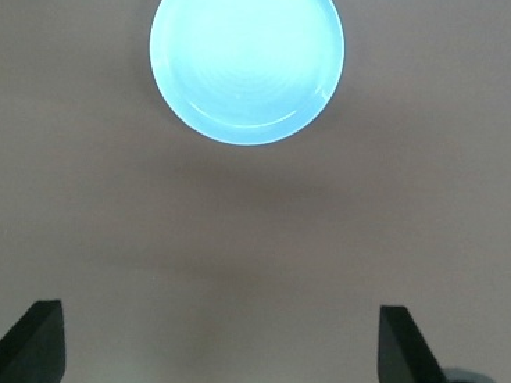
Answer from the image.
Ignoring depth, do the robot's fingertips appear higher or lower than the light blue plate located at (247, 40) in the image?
In the image, the robot's fingertips appear lower than the light blue plate located at (247, 40).
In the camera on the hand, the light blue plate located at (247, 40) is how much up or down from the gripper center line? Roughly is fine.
0.10 m up relative to the gripper axis.
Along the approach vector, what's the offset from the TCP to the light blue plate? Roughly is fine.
The light blue plate: 0.37 m.
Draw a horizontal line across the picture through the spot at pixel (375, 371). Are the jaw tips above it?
Yes.
